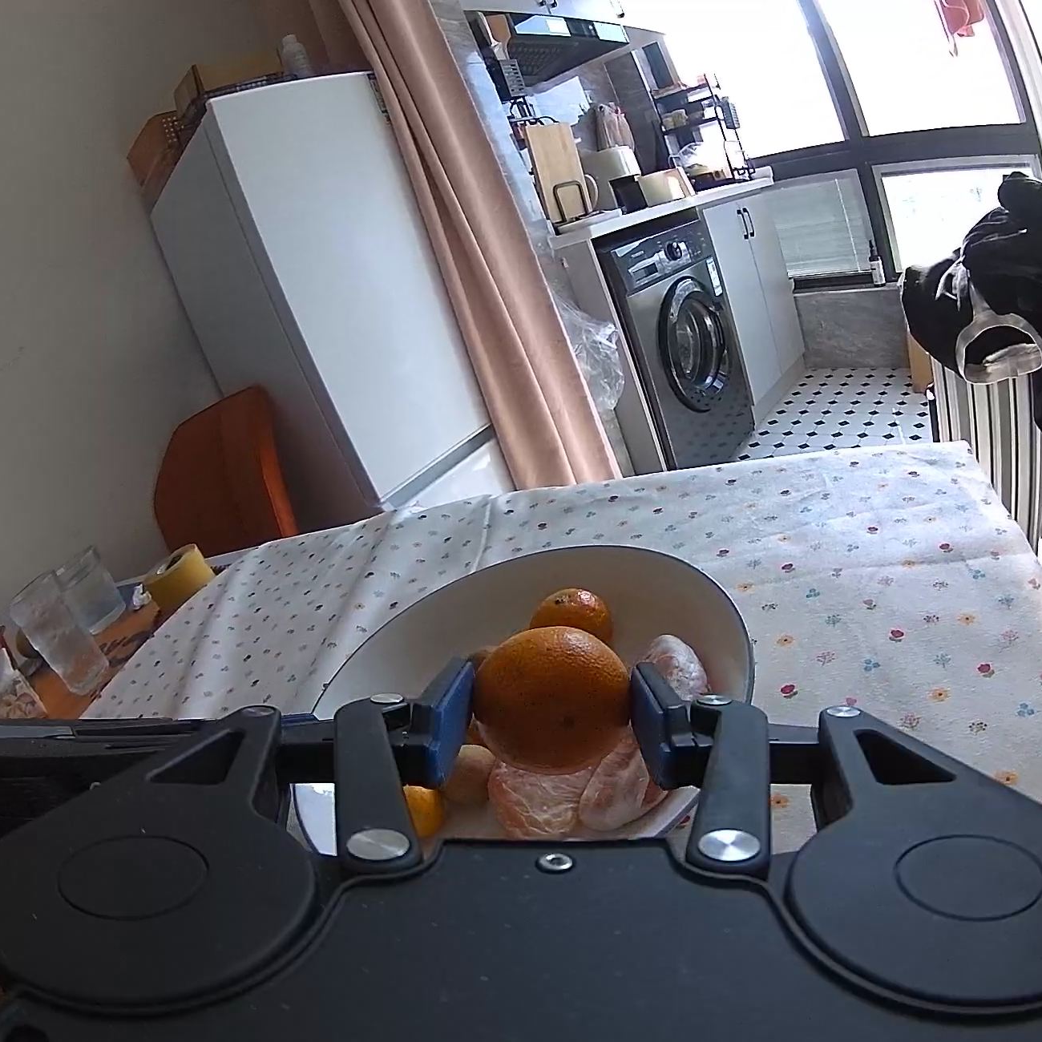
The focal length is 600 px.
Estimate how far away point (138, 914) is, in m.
0.04
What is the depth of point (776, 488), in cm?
37.6
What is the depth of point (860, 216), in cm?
206.0
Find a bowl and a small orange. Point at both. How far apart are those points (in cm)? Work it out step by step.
Bowl: at (655, 595), depth: about 27.8 cm
Small orange: at (579, 609), depth: about 27.5 cm
Gap across the image: about 3.6 cm
Depth gap = 27.8 - 27.5 = 0.3 cm
Distance = sqrt(gap across the image^2 + depth gap^2) = sqrt(3.6^2 + 0.3^2) = 3.6 cm
